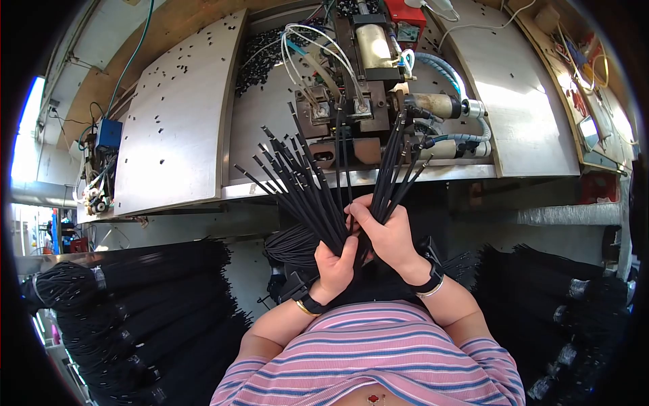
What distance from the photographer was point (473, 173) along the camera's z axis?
29.3 centimetres

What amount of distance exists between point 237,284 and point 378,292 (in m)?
0.933

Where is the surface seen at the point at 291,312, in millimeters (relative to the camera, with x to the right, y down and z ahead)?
(-72, 196, 348)

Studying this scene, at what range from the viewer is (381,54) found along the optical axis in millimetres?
241

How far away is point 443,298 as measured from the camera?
286 millimetres

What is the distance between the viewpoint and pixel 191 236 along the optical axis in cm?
120.0

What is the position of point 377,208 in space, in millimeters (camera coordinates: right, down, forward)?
(61, 1, 265)

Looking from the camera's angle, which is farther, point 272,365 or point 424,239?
point 424,239

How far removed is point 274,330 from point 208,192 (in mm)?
284

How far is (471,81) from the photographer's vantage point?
288 millimetres

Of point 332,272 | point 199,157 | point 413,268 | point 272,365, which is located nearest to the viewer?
point 272,365

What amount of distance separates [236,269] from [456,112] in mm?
1138

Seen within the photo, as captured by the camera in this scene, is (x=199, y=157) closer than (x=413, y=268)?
No

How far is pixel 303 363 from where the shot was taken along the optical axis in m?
0.204

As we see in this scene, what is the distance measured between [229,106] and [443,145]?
0.416m

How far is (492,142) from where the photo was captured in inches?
10.87

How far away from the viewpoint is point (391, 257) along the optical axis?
26.8 centimetres

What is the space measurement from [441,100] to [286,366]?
406mm

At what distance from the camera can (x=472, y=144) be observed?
0.223m

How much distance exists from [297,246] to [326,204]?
0.708 ft

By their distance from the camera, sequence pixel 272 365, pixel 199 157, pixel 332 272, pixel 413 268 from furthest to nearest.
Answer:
pixel 199 157 → pixel 332 272 → pixel 413 268 → pixel 272 365

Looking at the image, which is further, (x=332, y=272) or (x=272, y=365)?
(x=332, y=272)

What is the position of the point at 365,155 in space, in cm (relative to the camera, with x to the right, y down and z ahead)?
(4.6, -6.7, 25.9)
